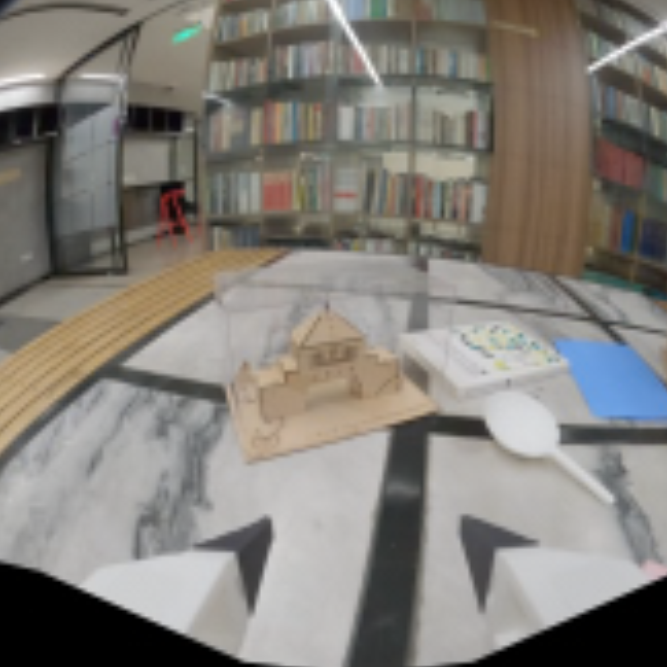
Which lies at a shorter distance from the camera: the marble tabletop at (104, 487) or pixel (401, 611)?
Answer:
Between the marble tabletop at (104, 487) and pixel (401, 611), the one that comes first in depth is pixel (401, 611).
How much distance separates the camera from pixel (393, 216)?
Answer:
In camera coordinates, pixel (393, 216) has a depth of 2.12 metres.
Checking: how far is pixel (372, 146) from my camera right now?
Answer:
In camera coordinates, pixel (372, 146) has a depth of 2.00 metres.
Estimate the camera's range to pixel (401, 84).
Answer:
From where the picture was taken, pixel (401, 84) is about 1.82 metres away.
How far back from the lens is pixel (393, 401)?
Answer:
Pixel (393, 401) lies at roughly 0.51 metres from the camera.
